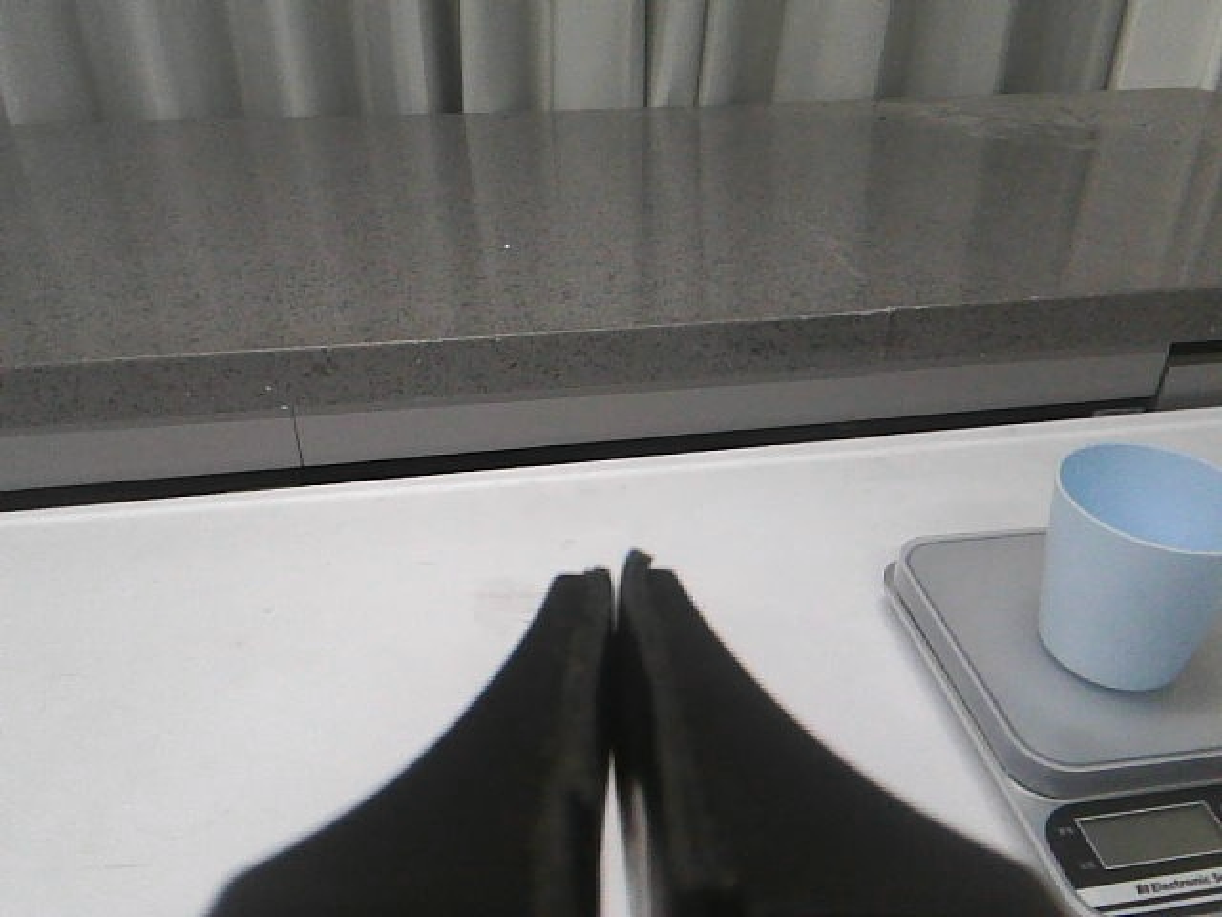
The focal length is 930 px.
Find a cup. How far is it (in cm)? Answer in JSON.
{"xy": [1131, 593], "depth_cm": 36.1}
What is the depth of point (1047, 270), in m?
0.639
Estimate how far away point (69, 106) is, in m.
1.046
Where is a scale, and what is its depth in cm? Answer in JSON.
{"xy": [1110, 774], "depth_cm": 35.9}
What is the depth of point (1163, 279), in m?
0.624
